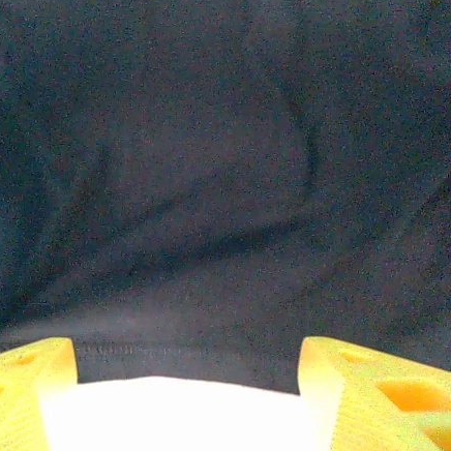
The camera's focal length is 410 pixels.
The black cloth at <228, 153> — how far ahead of the fingertips along the approach axis? Use a full sentence.

Depth-wise, along the approach, the black cloth at <228, 153> lies in front of the fingers by 6.5 inches.

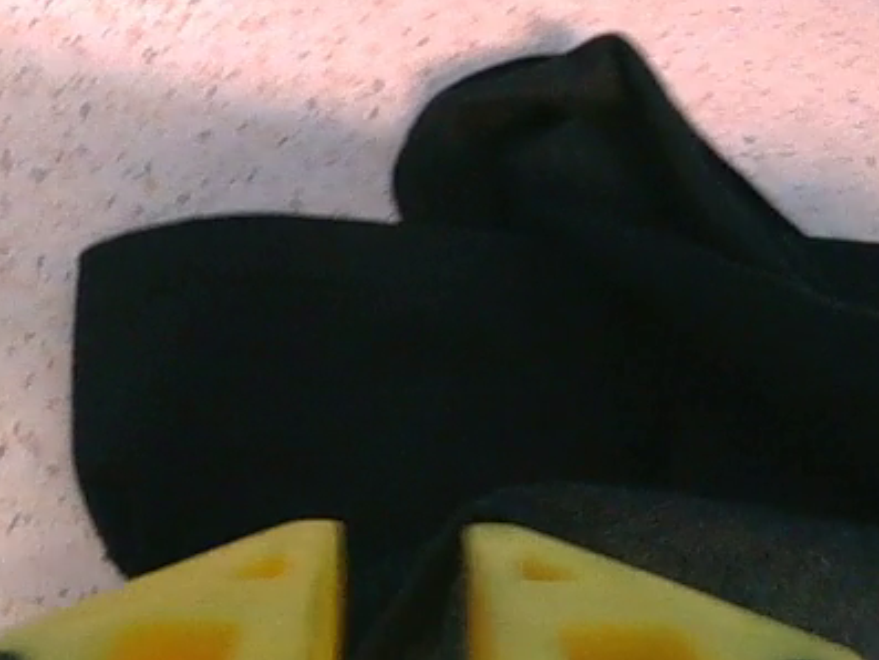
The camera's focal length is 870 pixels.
The black cloth at <583, 306> — how far ahead of the fingertips along the approach axis? Use a full sentence.

Depth-wise, along the approach, the black cloth at <583, 306> lies in front of the fingers by 6.8 inches.

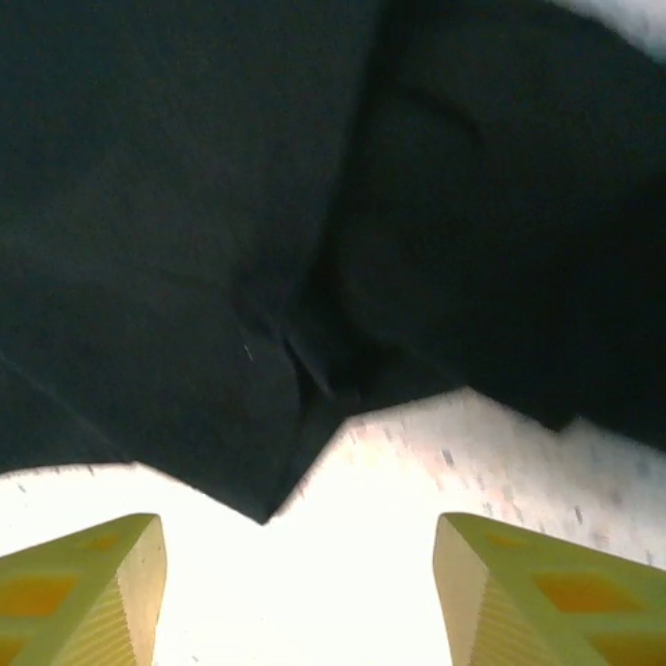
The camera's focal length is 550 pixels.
The black cloth at <376, 249> — how far ahead of the fingertips along the approach axis? Use a full sentence.

Depth-wise, along the approach, the black cloth at <376, 249> lies in front of the fingers by 3.0 inches.

